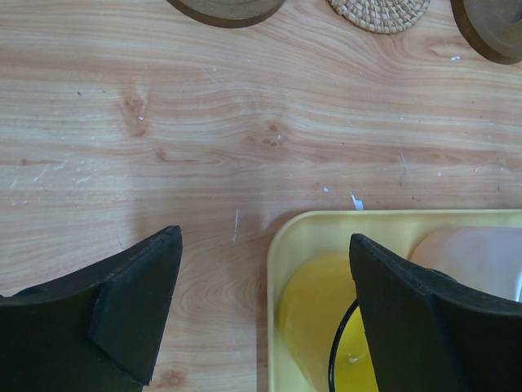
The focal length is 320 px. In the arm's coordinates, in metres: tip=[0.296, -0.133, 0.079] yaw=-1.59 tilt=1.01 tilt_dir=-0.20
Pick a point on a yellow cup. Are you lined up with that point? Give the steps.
Yellow cup: at (320, 322)
Spot straight below the gripper: (238, 236)
Offset right in the picture ≈ 0.029 m
Offset up in the picture ≈ -0.039 m
Picture right, in the arm's axes = (cos(yaw), sin(yaw)) = (cos(-1.59), sin(-1.59)) = (-0.019, -1.000)
Picture up, in the arm's axes = (-sin(yaw), cos(yaw)) = (1.000, -0.019)
Move = offset right * picture right + offset up * picture up = 0.029 * (-0.019, -1.000) + (-0.039) * (1.000, -0.019) = (-0.040, -0.028) m
New position = tip + move = (0.296, -0.133) + (-0.040, -0.028) = (0.256, -0.161) m
Distance to move = sqrt((-0.040)^2 + (-0.028)^2) = 0.049 m
Lined up (within 0.02 m)? 0.049 >= 0.02, so no
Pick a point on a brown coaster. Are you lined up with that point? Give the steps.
Brown coaster: at (231, 14)
Spot straight below the gripper: (238, 236)
Offset right in the picture ≈ -0.013 m
Offset up in the picture ≈ 0.147 m
Picture right, in the arm's axes = (cos(yaw), sin(yaw)) = (cos(-1.59), sin(-1.59)) = (-0.019, -1.000)
Picture up, in the arm's axes = (-sin(yaw), cos(yaw)) = (1.000, -0.019)
Move = offset right * picture right + offset up * picture up = -0.013 * (-0.019, -1.000) + 0.147 * (1.000, -0.019) = (0.147, 0.010) m
New position = tip + move = (0.296, -0.133) + (0.147, 0.010) = (0.443, -0.123) m
Distance to move = sqrt(0.147^2 + 0.010^2) = 0.147 m
Lined up (within 0.02 m)? 0.147 >= 0.02, so no
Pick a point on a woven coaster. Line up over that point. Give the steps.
Woven coaster: at (381, 16)
Spot straight below the gripper: (238, 236)
Offset right in the picture ≈ 0.105 m
Offset up in the picture ≈ 0.173 m
Picture right, in the arm's axes = (cos(yaw), sin(yaw)) = (cos(-1.59), sin(-1.59)) = (-0.019, -1.000)
Picture up, in the arm's axes = (-sin(yaw), cos(yaw)) = (1.000, -0.019)
Move = offset right * picture right + offset up * picture up = 0.105 * (-0.019, -1.000) + 0.173 * (1.000, -0.019) = (0.171, -0.108) m
New position = tip + move = (0.296, -0.133) + (0.171, -0.108) = (0.467, -0.241) m
Distance to move = sqrt(0.171^2 + (-0.108)^2) = 0.202 m
Lined up to begin with (within 0.02 m)? 0.202 >= 0.02, so no
